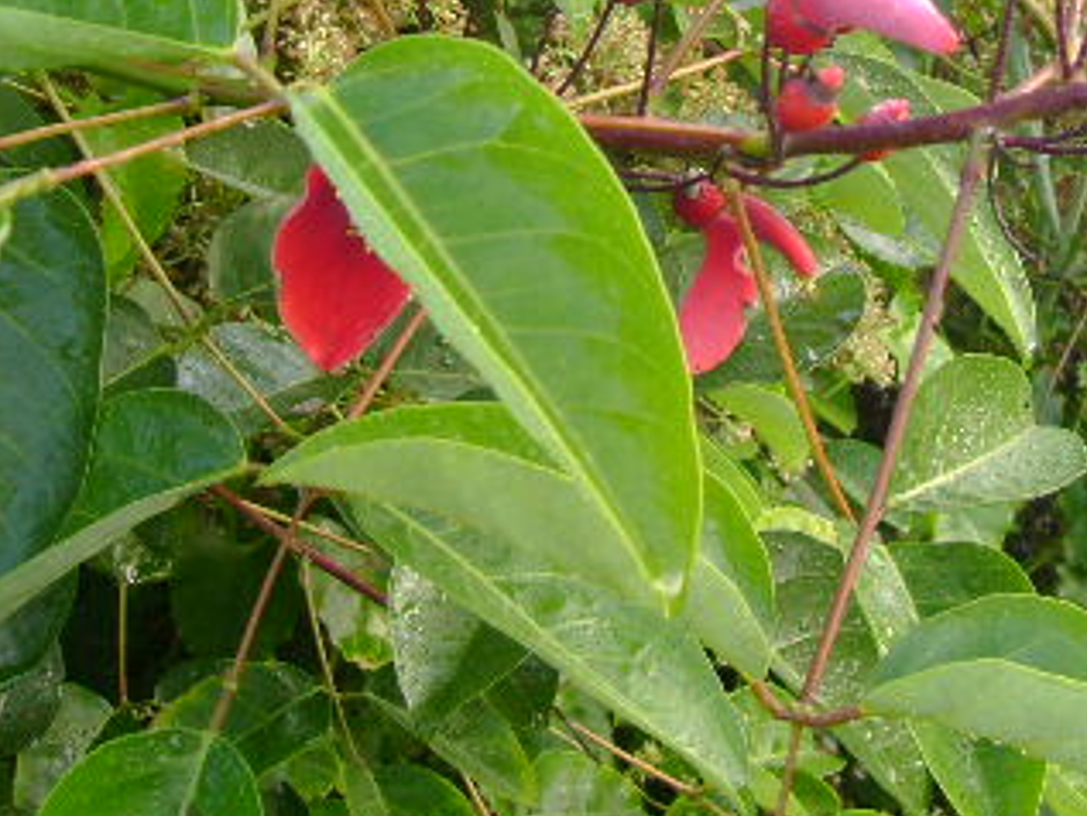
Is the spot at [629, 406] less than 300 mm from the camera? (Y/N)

N

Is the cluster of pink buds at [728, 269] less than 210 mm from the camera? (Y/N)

N

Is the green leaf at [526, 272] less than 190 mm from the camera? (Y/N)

N

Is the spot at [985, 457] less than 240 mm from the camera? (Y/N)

N

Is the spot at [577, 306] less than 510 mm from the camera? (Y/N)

Y

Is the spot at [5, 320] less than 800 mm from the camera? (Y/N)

Y

